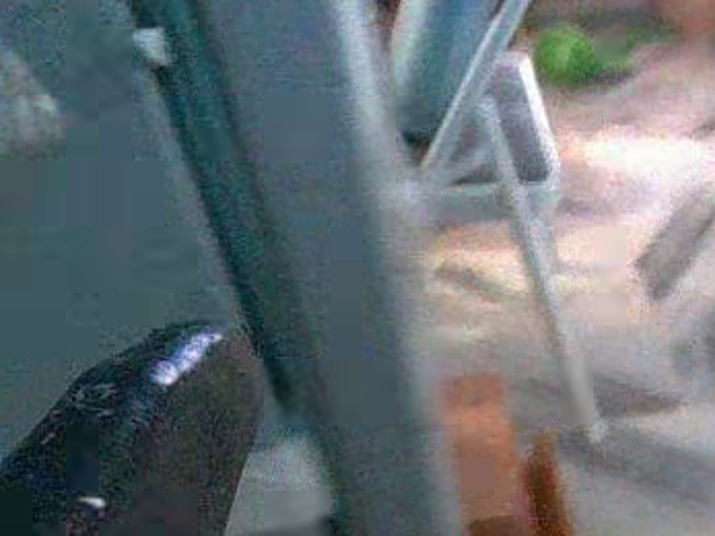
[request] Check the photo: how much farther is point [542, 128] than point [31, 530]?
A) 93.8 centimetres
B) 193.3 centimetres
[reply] A)
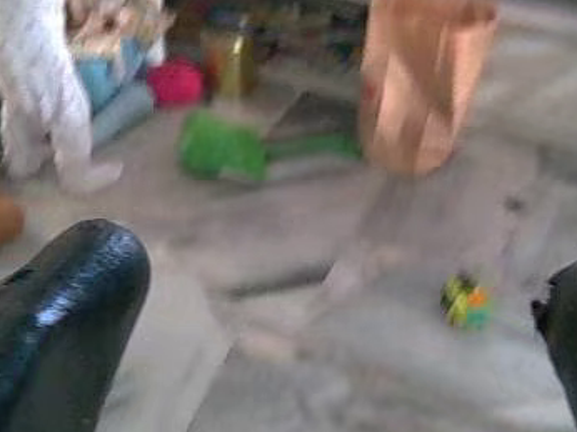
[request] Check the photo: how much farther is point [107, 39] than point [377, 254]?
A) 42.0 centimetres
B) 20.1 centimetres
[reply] B)
